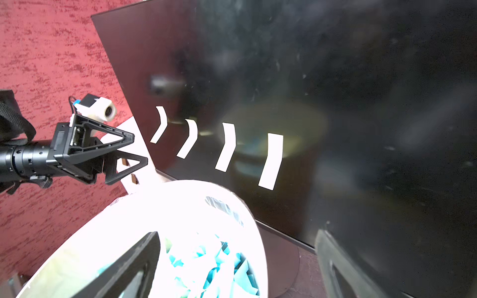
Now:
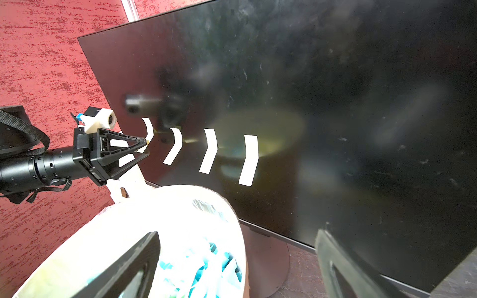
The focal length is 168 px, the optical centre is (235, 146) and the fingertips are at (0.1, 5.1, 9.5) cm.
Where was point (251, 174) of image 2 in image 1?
[274, 177]
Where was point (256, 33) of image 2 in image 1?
[298, 17]
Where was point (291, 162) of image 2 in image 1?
[310, 161]
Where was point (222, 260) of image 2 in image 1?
[234, 261]
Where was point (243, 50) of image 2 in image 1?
[279, 36]
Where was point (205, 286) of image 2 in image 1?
[217, 288]
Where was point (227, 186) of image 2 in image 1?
[243, 185]
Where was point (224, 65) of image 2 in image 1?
[253, 53]
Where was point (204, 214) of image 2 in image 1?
[217, 212]
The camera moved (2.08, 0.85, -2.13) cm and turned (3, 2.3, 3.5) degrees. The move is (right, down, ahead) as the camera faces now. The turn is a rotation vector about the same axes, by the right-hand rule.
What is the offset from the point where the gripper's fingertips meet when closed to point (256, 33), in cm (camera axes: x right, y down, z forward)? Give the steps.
Match in image 1: (298, 17)
Lens distortion: small
Without the rotation = (298, 17) rotated by (-3, -2.3, -3.5) degrees = (281, 29)
Disparity in x = 281 - 256 = 25 px
Pixels from centre = 281 - 235 = 46 px
Depth = (focal length * move right - pixels from centre * move ahead) / disparity = (168 * 2.08 - 46 * (-2.13)) / 25 = (349.44 - (-97.98)) / 25 = 447.42 / 25 = 17.9 cm
Right of the camera ≈ 2.3 cm
Down from the camera ≈ -11.2 cm
From the fingertips = (right, down, depth) - fingertips = (2.3, -11.2, 17.9) - (0.1, 5.1, 9.5) = (2.2, -16.3, 8.4) cm
Between the fingers? no
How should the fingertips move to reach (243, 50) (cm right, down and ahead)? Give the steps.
Match in image 1: (279, 36)
Lens distortion: small
Without the rotation = (279, 36) rotated by (-3, -2.3, -3.5) degrees = (264, 47)
Disparity in x = 264 - 243 = 21 px
Pixels from centre = 264 - 235 = 29 px
Depth = (focal length * move right - pixels from centre * move ahead) / disparity = (168 * 2.08 - 29 * (-2.13)) / 21 = (349.44 - (-61.77)) / 21 = 411.21 / 21 = 19.6 cm
Right of the camera ≈ 0.9 cm
Down from the camera ≈ -10.4 cm
From the fingertips = (right, down, depth) - fingertips = (0.9, -10.4, 19.6) - (0.1, 5.1, 9.5) = (0.8, -15.5, 10.1) cm
Between the fingers? no
